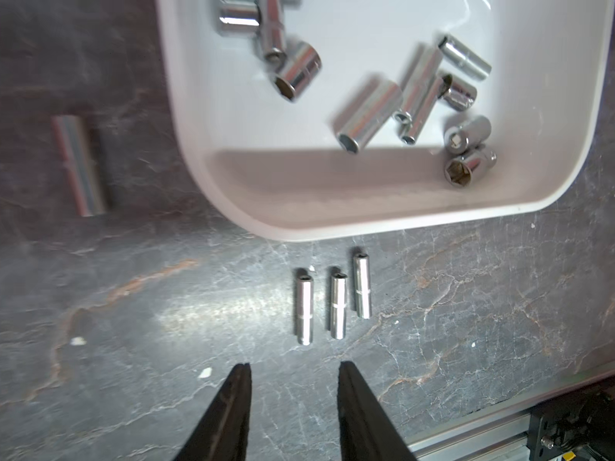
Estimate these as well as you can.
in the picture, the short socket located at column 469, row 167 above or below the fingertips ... above
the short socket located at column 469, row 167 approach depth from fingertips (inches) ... 5.2
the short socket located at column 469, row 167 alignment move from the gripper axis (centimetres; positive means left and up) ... [-13.3, 3.9]
